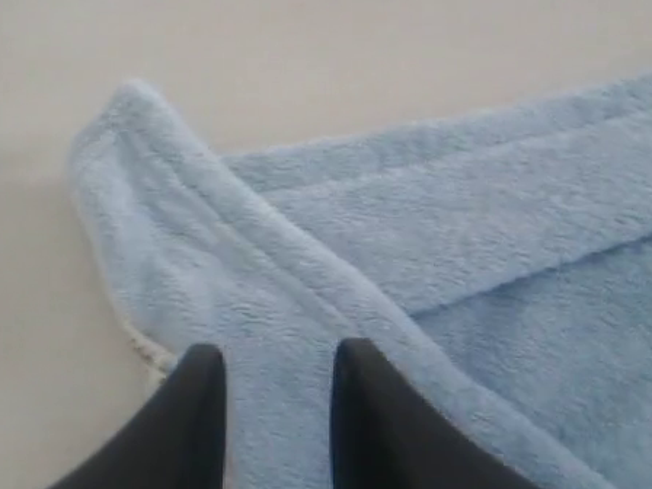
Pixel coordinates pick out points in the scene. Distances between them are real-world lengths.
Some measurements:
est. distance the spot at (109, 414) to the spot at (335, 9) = 211 mm
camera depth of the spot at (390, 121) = 316 mm
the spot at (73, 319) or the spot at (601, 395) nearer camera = The spot at (601, 395)
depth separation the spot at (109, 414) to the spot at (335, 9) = 80 mm
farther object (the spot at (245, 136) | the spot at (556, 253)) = The spot at (245, 136)
